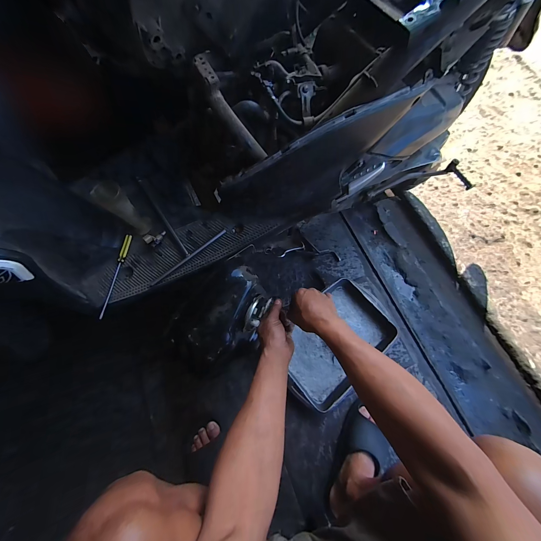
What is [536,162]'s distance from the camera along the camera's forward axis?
1087 mm

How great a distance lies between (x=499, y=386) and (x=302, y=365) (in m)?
0.63

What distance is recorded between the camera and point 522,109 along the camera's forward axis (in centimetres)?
120.9

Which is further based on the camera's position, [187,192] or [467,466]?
[187,192]

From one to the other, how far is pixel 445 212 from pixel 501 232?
0.748 ft

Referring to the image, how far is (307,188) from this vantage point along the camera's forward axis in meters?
0.47

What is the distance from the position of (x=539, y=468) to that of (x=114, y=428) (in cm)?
80.6

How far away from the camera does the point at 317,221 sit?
2.972ft

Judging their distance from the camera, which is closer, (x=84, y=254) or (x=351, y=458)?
(x=84, y=254)

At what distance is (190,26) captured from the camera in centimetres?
42.3

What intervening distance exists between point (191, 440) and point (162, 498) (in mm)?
356

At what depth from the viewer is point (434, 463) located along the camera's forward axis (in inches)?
10.65

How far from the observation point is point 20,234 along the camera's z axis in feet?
1.27

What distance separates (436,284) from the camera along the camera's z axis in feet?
2.94

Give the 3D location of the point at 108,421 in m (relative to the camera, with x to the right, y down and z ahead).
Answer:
(-0.414, 0.387, 0.626)

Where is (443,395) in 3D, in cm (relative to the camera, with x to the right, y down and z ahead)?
(49.8, 36.0, 70.5)

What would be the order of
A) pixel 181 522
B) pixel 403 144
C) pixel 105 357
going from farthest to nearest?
1. pixel 105 357
2. pixel 403 144
3. pixel 181 522

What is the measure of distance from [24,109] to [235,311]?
0.74m

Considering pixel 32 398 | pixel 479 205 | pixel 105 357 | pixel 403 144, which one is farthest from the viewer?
pixel 479 205

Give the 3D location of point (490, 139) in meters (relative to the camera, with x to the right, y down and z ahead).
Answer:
(1.028, -0.613, 1.141)

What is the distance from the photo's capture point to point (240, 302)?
499 mm

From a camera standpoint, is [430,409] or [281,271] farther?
[281,271]

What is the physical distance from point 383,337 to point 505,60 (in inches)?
68.96
